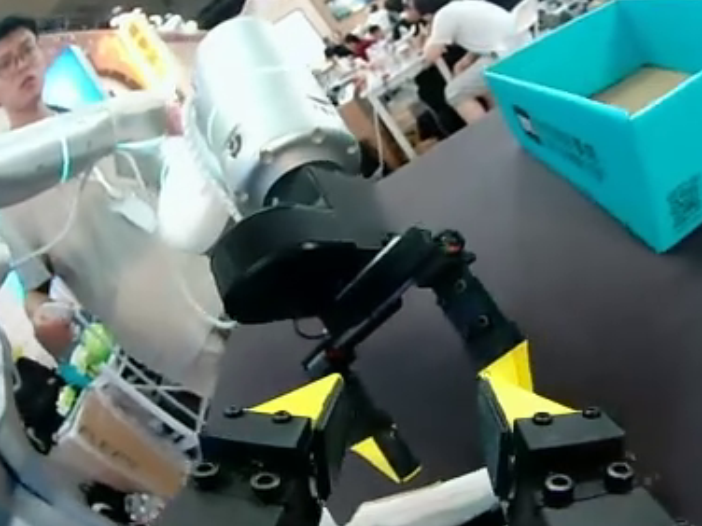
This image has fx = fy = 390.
(1) Which is the more distant of pixel x=609, y=394 and pixel x=574, y=109?
Solution: My answer is pixel x=574, y=109.
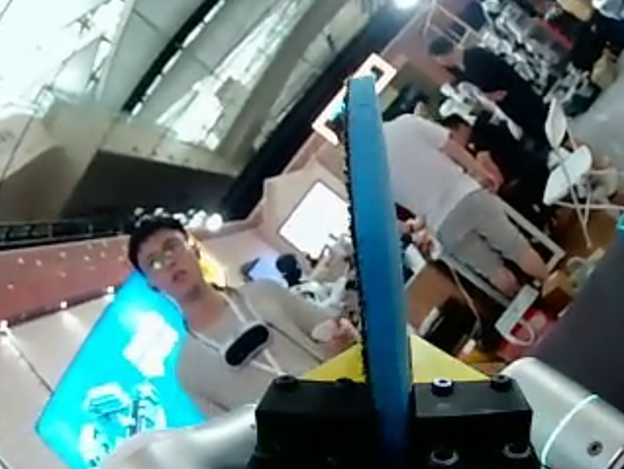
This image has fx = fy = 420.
(2) Which is the more distant of pixel x=481, y=265 and pixel x=150, y=50?
Solution: My answer is pixel x=150, y=50.
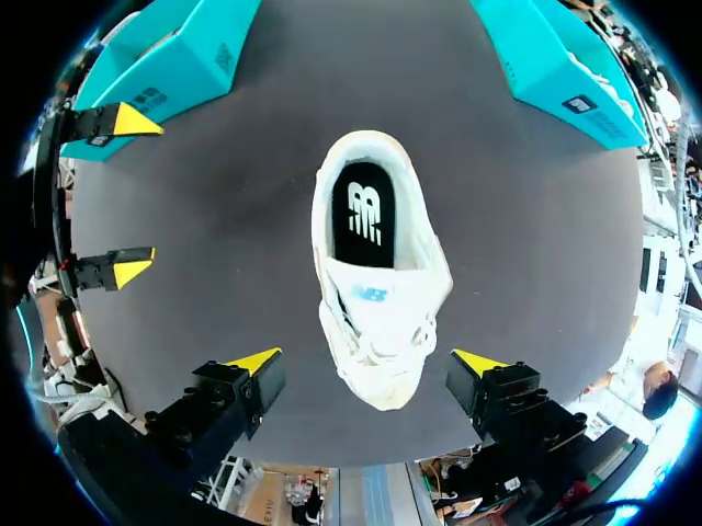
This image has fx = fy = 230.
(3) Which is the more distant of the black insole at x=362, y=214 and pixel x=479, y=317?
Solution: My answer is pixel x=479, y=317.
